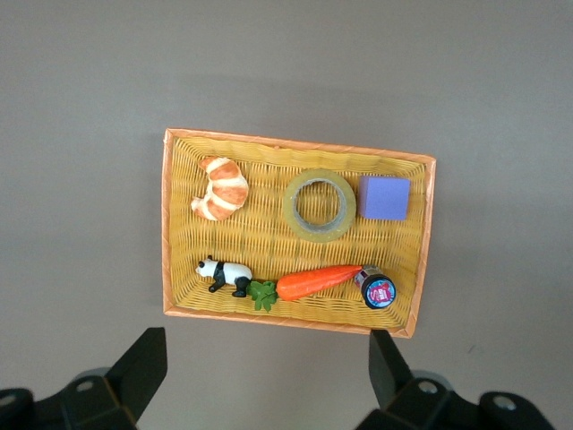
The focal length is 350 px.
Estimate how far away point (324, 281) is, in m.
0.56
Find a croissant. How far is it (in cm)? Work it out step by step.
Location: (227, 188)
Endpoints: (215, 220), (227, 159)
Size in the image = √((227 − 215)² + (220 − 159)²) = 62 px
Physical size ≈ 9.4 cm
Depth = focal length × physical size / size in the image = 350 × 9.4 / 62 = 53.1 cm
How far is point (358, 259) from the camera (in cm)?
58.4
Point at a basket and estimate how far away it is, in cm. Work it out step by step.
Location: (255, 237)
Endpoints: (162, 220), (428, 245)
Size in the image = √((428 − 162)² + (245 − 220)²) = 267 px
Physical size ≈ 39.9 cm
Depth = focal length × physical size / size in the image = 350 × 39.9 / 267 = 52.3 cm
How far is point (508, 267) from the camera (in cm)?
59.5
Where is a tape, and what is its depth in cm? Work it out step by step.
Location: (323, 233)
Endpoints: (319, 168), (319, 242)
Size in the image = 242 − 168 = 74 px
Physical size ≈ 11.1 cm
Depth = focal length × physical size / size in the image = 350 × 11.1 / 74 = 52.5 cm
